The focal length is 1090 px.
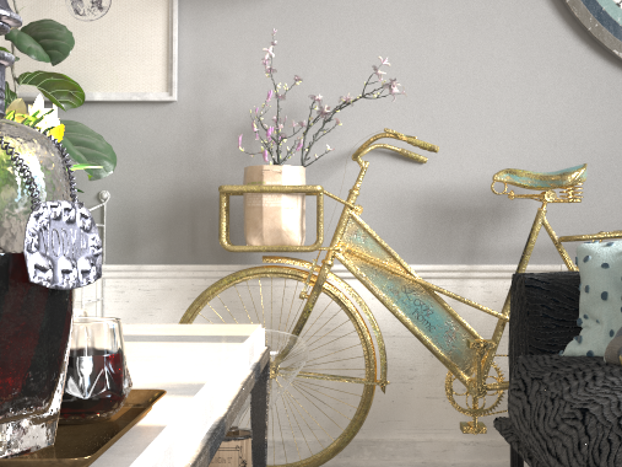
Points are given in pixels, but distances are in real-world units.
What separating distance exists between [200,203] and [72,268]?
257cm

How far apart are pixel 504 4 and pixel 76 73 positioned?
1.33 m

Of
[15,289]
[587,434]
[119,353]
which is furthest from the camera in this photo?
[587,434]

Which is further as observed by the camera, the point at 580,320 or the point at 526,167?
the point at 526,167

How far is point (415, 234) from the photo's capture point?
130 inches

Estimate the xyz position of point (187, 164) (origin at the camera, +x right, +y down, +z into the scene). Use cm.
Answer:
(-38, -21, 331)

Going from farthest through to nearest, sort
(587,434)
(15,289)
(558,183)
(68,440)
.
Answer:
(558,183) → (587,434) → (68,440) → (15,289)

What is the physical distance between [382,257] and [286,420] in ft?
1.96

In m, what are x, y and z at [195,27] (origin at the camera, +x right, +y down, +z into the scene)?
(-0.35, -0.63, 3.31)

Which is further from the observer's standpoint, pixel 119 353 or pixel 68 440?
pixel 119 353

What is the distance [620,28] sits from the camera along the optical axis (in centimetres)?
325

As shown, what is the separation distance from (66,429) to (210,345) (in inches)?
28.9

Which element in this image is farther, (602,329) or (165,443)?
(602,329)

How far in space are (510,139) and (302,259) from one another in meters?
0.75

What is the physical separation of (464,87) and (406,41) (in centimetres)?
23

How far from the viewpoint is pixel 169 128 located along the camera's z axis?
3312mm

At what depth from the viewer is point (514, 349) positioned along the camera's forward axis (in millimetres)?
2702

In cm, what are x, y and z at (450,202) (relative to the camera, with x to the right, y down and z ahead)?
(43, -10, 329)

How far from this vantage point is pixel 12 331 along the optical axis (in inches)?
28.1

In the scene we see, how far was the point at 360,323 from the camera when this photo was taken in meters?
3.08

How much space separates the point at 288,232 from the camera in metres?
3.05

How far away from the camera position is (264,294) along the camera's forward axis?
3.30 m

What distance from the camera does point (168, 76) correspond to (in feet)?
10.8
